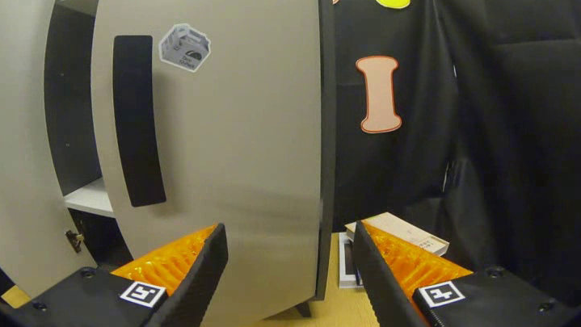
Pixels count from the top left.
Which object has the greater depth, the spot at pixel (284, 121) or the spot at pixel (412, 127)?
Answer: The spot at pixel (412, 127).
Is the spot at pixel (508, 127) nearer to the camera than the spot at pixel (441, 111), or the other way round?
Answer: The spot at pixel (508, 127).
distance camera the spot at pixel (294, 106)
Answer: 283 mm.
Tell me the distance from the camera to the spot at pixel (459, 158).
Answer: 872 mm.
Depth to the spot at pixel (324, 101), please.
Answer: 299 mm.
